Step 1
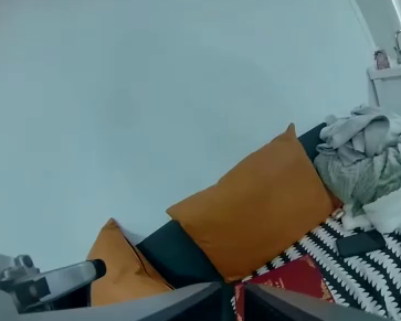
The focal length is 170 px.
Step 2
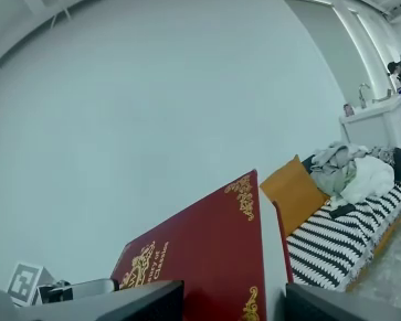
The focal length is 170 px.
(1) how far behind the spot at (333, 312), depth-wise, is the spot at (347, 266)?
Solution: 0.372 metres
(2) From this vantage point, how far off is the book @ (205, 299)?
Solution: 0.088 metres
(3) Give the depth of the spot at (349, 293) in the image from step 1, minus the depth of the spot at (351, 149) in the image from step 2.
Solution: -0.585 metres
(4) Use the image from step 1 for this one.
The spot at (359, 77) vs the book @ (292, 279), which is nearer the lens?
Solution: The book @ (292, 279)
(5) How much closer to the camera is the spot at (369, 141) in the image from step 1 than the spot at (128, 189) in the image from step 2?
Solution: 0.605 metres
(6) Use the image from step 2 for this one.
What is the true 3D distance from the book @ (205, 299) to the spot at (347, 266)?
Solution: 0.727 metres
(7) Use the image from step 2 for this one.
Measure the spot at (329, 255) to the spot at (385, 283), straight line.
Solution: 0.502 metres
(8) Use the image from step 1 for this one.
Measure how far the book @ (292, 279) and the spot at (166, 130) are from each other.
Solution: 0.663 metres
